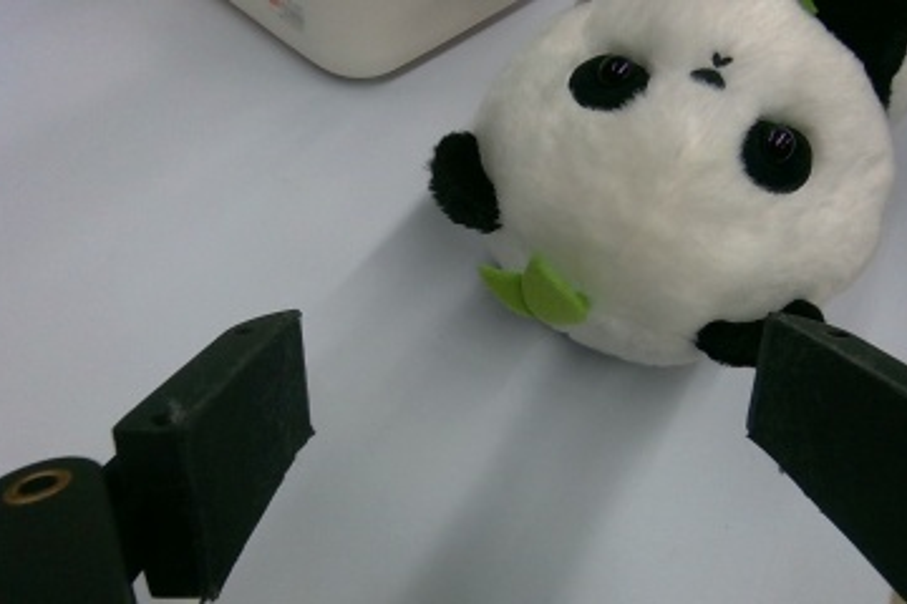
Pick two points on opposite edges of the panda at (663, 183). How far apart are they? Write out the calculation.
Real span ≈ 14.1 cm
Endpoints: (429, 183), (890, 183)
Span in the image = 890 - 429 = 461 px
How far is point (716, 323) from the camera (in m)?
0.161
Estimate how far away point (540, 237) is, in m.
0.166
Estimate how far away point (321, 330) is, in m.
0.215
